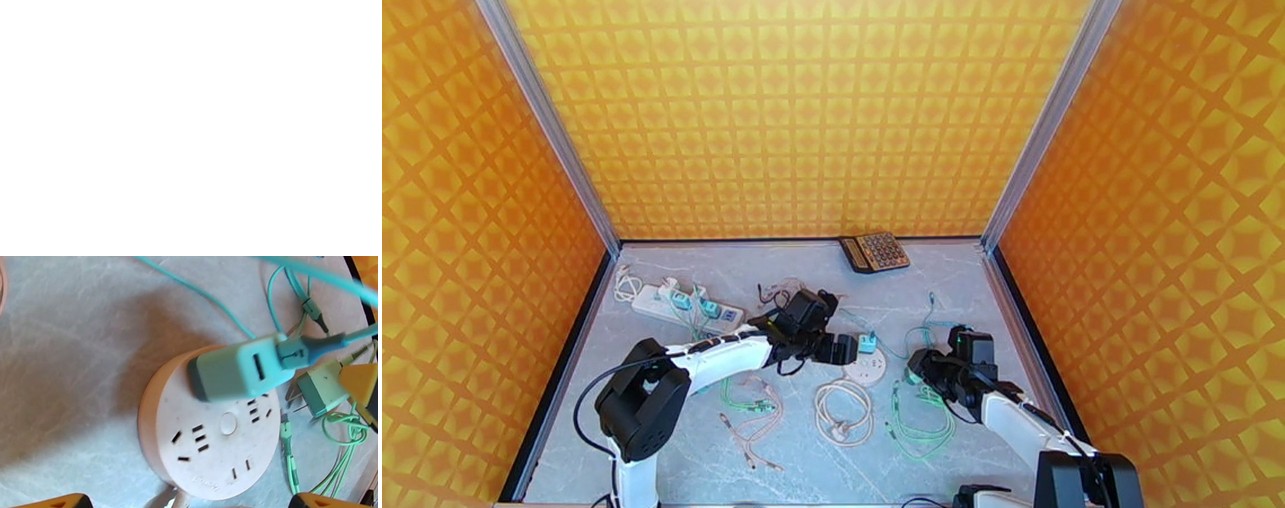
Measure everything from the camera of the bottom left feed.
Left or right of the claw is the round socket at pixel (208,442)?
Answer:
right
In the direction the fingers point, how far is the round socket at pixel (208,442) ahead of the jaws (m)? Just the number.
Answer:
0.061
